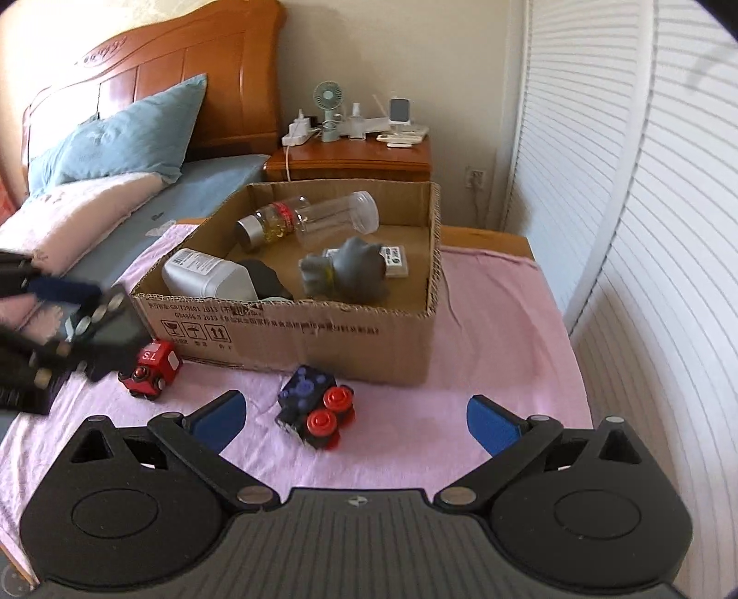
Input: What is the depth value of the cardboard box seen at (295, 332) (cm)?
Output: 23.6
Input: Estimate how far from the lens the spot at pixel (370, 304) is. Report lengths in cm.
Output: 30.6
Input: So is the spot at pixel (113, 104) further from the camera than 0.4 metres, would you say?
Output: yes
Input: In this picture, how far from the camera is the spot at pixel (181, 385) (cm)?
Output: 27.1
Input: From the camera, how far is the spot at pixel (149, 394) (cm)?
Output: 25.6
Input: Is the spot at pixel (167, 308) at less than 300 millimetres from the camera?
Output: yes
